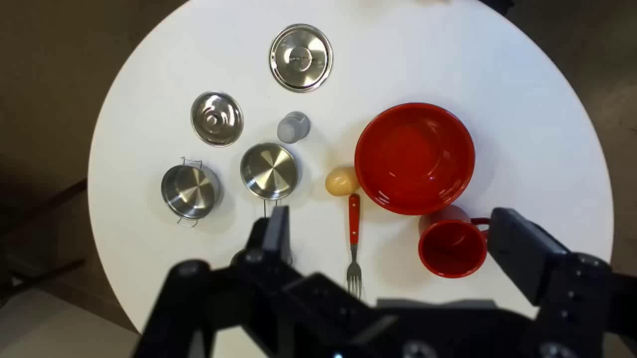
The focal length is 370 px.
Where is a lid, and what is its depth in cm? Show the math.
Location: (301, 48)
Endpoints: (301, 24), (301, 92)
Size in pixels = 92 − 24 = 68 px
True size ≈ 9.9 cm
Distance from the camera = focal length × true size / size in pixels = 370 × 9.9 / 68 = 53.9 cm
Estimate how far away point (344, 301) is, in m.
0.090
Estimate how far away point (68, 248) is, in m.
1.775
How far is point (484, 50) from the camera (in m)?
0.503
